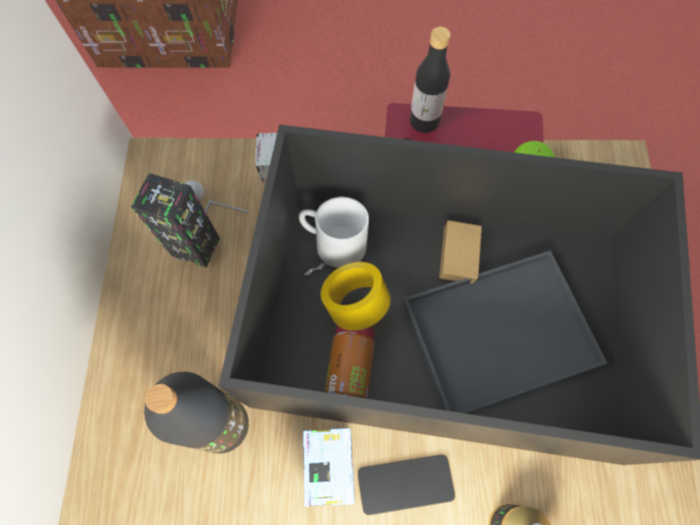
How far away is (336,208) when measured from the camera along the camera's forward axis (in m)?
0.981

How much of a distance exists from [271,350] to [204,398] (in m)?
0.275

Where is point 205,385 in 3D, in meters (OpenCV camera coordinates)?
(-0.179, 0.152, 0.697)

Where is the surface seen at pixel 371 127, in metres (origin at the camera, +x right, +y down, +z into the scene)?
(0.081, -0.510, 2.123)

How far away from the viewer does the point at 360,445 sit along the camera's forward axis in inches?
35.35

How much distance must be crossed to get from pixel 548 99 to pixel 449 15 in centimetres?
54.9

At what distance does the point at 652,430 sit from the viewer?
784mm

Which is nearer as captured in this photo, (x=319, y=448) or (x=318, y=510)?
(x=319, y=448)

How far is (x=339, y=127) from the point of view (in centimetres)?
212.5

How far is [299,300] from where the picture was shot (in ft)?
3.230

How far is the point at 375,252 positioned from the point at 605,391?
1.466 ft

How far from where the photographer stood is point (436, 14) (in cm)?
232.0

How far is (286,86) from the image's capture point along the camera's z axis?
7.211 feet

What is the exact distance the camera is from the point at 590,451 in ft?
2.522

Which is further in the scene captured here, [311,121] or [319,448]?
[311,121]

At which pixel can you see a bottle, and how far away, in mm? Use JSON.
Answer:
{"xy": [431, 84], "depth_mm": 977}

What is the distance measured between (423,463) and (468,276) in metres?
0.315

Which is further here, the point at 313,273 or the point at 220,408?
the point at 313,273

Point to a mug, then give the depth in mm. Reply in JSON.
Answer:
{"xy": [339, 226], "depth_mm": 1029}

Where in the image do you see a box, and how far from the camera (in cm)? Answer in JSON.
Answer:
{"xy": [177, 219], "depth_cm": 83.9}
